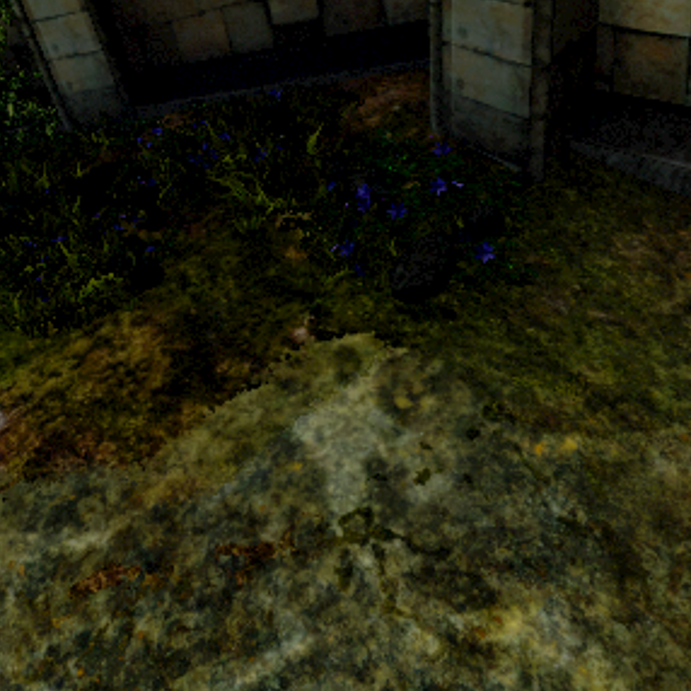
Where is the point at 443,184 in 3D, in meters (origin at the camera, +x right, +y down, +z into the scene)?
(0.64, -1.11, 5.25)

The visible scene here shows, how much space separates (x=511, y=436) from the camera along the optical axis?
4292 millimetres

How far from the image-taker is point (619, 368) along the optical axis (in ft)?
14.9

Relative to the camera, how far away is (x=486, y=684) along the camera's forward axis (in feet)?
11.9

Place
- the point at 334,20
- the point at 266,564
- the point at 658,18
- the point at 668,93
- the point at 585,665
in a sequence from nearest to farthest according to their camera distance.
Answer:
the point at 585,665 → the point at 266,564 → the point at 658,18 → the point at 668,93 → the point at 334,20

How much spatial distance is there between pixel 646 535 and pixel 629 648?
0.52 meters

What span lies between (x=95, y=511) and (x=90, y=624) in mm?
587

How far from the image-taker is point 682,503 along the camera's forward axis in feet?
13.4

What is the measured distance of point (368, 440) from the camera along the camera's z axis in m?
4.34

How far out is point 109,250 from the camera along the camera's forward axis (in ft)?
18.1

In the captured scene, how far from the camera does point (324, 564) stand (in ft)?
13.0

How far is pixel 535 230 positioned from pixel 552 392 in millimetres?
1240

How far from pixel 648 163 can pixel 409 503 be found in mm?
2980

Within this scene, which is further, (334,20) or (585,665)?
(334,20)

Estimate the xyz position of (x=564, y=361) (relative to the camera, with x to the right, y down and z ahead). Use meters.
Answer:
(1.16, 0.03, 4.58)

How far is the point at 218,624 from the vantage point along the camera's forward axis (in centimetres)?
385

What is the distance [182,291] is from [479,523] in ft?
7.99

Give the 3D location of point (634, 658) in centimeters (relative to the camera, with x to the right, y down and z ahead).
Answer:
(113, 120, 371)

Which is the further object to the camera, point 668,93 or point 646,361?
point 668,93

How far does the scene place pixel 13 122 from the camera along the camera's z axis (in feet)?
23.6

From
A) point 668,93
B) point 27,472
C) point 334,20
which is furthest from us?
point 334,20

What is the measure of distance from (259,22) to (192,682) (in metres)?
5.30

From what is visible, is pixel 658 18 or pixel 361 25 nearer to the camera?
pixel 658 18
